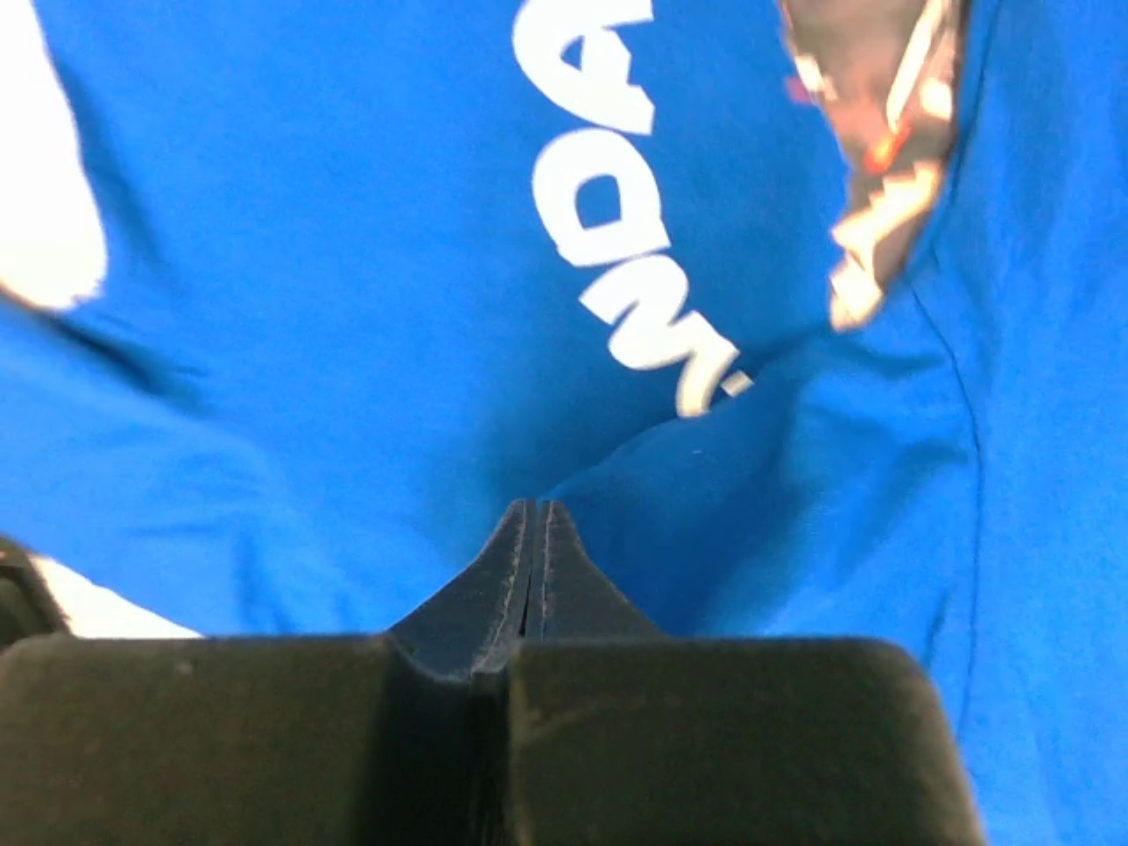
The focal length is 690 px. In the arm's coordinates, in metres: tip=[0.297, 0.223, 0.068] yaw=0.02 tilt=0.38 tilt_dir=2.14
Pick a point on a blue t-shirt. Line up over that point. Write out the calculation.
Blue t-shirt: pixel (445, 251)
Where the gripper would land: (585, 397)
Gap right in the picture ≈ -0.037 m
Gap up in the picture ≈ 0.040 m
Picture right, in the arm's axes = (cos(yaw), sin(yaw)) = (cos(0.02), sin(0.02)) = (1.000, 0.020)
Picture up, in the arm's axes = (-sin(yaw), cos(yaw)) = (-0.020, 1.000)
Move = gap right × picture right + gap up × picture up = -0.037 × (1.000, 0.020) + 0.040 × (-0.020, 1.000) = (-0.038, 0.039) m
Goal = tip + move = (0.297, 0.223) + (-0.038, 0.039) = (0.259, 0.262) m
Distance to move = √((-0.038)² + 0.039²) = 0.054 m
Lined up before moving (within 0.02 m)? 0.054 ≥ 0.02, so no
